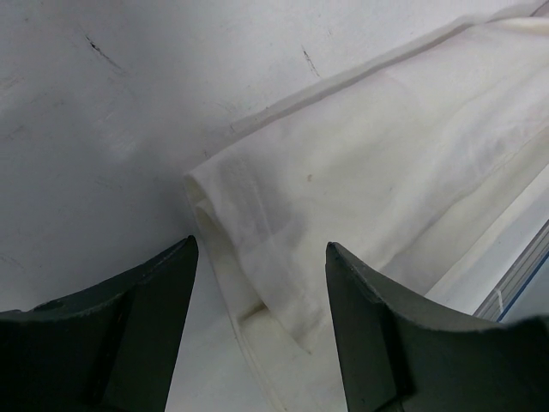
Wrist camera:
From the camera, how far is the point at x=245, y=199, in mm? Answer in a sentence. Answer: Along the camera's viewing axis, the point at x=245, y=199 is 155 mm out.
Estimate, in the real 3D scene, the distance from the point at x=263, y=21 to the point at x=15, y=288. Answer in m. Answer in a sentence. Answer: The estimated distance from the point at x=15, y=288 to the point at x=263, y=21 is 0.138 m.
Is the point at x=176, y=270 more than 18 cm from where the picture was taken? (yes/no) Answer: no
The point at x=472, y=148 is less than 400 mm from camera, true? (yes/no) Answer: yes
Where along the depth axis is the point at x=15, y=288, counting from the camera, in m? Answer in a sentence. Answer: The point at x=15, y=288 lies at roughly 0.119 m from the camera.
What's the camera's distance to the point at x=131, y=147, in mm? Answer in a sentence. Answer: The camera sees the point at x=131, y=147 at a depth of 124 mm.
